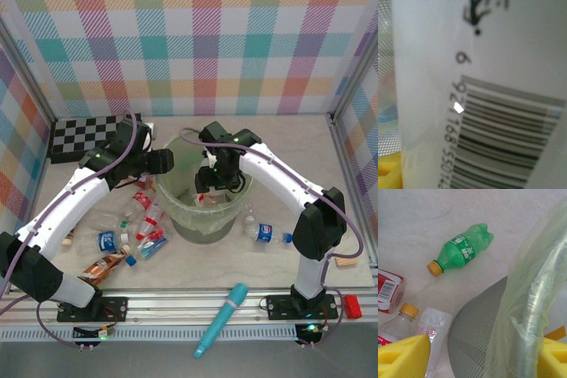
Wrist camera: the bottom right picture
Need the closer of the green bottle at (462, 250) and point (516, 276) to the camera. Point (516, 276)
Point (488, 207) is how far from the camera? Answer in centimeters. 42.9 cm
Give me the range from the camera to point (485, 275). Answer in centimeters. 37.5 cm
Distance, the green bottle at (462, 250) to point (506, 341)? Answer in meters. 0.260 m
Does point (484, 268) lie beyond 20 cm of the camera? Yes
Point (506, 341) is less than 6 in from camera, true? Yes
